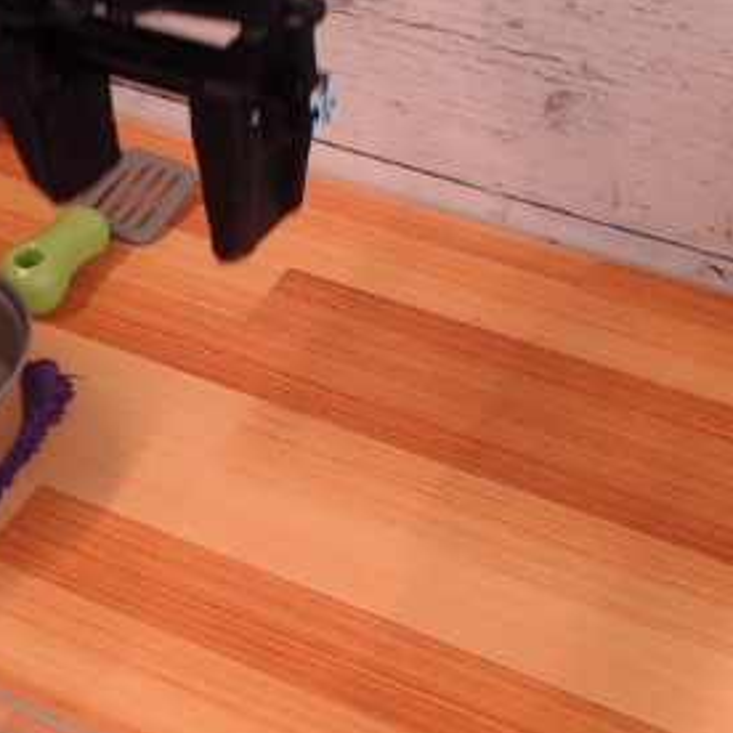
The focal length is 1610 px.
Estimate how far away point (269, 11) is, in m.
0.333
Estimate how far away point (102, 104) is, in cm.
40.7
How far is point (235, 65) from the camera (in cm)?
34.6
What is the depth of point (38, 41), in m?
0.379
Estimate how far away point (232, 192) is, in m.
0.361
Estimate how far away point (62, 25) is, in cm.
37.4
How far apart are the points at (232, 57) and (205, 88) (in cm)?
0.9
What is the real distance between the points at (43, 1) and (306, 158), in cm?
7.3
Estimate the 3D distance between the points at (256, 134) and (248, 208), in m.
0.021
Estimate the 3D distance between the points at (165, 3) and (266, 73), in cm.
2.6
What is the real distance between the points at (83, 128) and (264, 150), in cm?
6.9
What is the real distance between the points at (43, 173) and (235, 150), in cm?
6.9
